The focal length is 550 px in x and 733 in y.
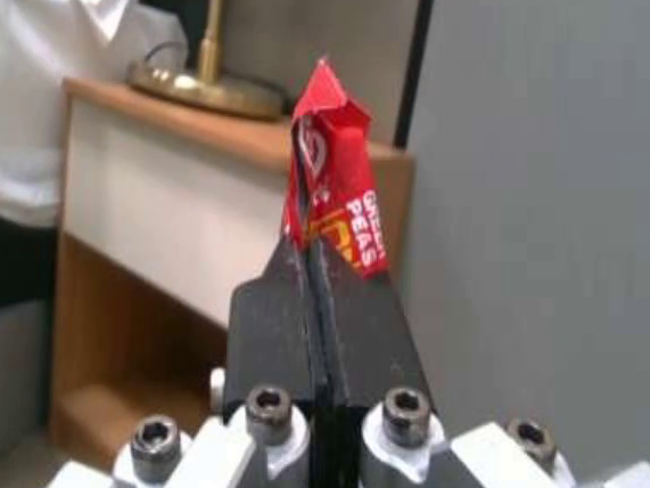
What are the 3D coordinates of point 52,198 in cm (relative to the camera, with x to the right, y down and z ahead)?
(-36.4, -4.6, 70.2)

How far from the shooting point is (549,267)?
28.53 inches

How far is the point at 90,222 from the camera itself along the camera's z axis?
0.671m

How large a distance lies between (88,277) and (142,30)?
28.4 centimetres

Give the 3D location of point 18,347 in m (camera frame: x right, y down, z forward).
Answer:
(-0.423, 0.106, 0.714)

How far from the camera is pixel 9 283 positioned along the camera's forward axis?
695 mm

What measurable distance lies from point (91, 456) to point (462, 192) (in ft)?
1.975

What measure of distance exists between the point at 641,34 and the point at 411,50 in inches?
10.22

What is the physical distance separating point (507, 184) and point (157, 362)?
23.84 inches

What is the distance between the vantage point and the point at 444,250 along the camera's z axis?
79.2 centimetres

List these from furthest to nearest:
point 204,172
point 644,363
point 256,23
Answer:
point 256,23
point 644,363
point 204,172

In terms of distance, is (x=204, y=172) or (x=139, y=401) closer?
(x=204, y=172)

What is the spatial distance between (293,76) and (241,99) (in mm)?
209

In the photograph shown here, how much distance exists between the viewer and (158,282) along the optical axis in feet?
2.016

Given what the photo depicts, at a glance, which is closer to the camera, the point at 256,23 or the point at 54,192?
the point at 54,192

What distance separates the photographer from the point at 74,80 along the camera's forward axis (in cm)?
62.9

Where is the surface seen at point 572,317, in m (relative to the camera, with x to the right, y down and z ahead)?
(0.300, 0.068, 0.721)

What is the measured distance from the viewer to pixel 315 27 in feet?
2.758

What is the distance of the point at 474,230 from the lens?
0.767 m

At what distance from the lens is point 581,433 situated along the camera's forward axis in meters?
0.736

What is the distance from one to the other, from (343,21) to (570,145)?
32.8 centimetres

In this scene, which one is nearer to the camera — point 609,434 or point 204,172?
point 204,172

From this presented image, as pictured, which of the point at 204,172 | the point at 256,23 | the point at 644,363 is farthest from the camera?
the point at 256,23
